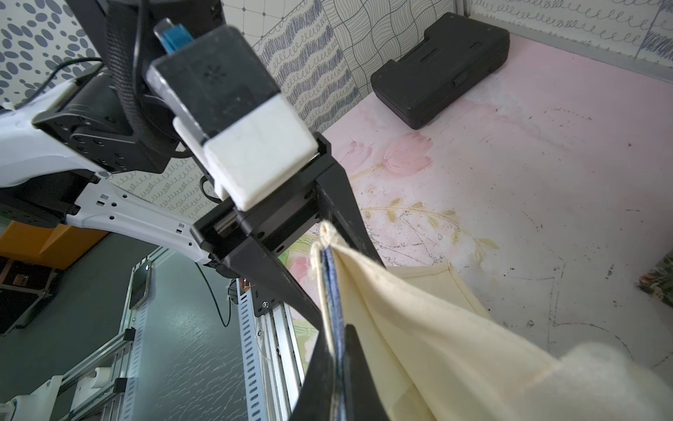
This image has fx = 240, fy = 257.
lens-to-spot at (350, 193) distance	0.152 m.
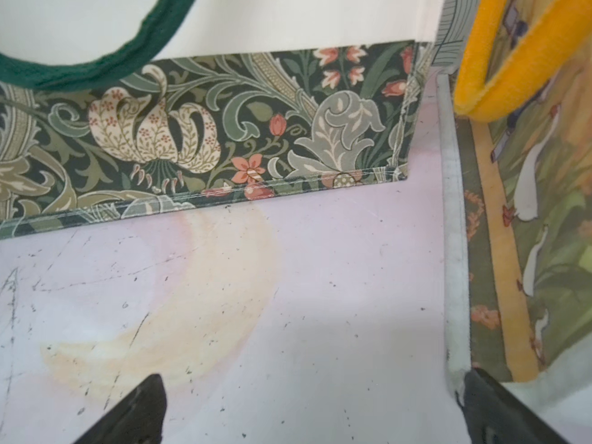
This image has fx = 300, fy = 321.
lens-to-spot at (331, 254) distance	0.208 m.
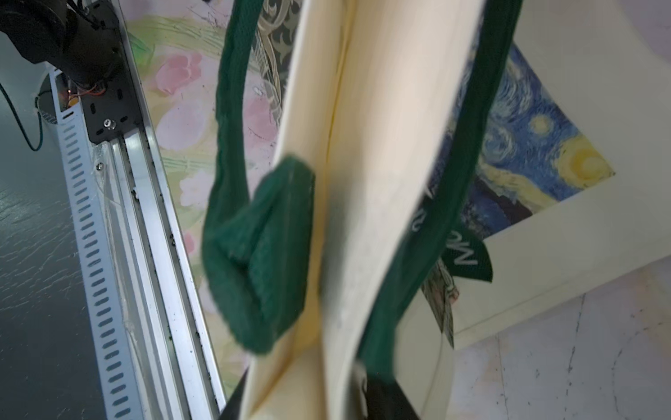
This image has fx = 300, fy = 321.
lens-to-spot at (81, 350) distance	0.317 m.
